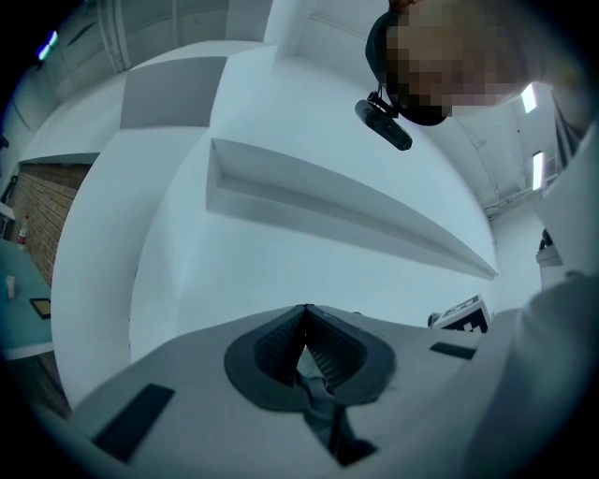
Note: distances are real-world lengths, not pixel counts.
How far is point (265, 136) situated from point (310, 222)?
297mm

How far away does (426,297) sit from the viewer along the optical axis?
1.999ft

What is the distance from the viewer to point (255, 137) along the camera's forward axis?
31.0 centimetres

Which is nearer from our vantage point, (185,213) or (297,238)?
(185,213)

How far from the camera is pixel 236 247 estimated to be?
1.271ft

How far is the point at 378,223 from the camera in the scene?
0.59m

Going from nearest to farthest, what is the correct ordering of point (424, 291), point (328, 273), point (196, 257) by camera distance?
point (196, 257) < point (328, 273) < point (424, 291)

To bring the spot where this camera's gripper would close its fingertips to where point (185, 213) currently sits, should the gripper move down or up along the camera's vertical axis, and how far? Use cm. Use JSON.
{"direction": "up", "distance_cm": 11.1}

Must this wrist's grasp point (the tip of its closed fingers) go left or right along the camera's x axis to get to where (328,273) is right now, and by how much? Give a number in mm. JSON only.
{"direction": "right", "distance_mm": 83}

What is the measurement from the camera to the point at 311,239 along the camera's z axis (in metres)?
0.47

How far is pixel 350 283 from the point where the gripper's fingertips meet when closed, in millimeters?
418

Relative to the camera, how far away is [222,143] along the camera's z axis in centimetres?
30.1

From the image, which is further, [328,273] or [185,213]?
[328,273]

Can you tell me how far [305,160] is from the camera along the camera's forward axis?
346 mm

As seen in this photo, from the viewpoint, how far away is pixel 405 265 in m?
0.60

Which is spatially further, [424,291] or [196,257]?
[424,291]

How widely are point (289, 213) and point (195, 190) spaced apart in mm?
286

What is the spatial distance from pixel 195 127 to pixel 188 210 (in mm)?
213

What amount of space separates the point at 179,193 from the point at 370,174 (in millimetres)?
519

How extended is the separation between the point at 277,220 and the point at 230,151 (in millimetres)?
245

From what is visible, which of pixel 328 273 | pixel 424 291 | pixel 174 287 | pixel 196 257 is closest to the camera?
pixel 174 287

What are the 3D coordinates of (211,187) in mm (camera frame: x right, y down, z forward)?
(-272, -155, 379)

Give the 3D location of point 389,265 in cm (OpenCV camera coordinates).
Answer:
(39.4, 12.1, 56.2)

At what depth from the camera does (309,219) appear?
48.5 centimetres

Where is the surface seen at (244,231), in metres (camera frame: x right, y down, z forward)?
(-0.168, -0.019, 0.406)

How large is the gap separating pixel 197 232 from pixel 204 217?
4.9 centimetres

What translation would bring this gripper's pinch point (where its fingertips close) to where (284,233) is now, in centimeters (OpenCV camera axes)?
(-6.1, -6.8, 33.4)
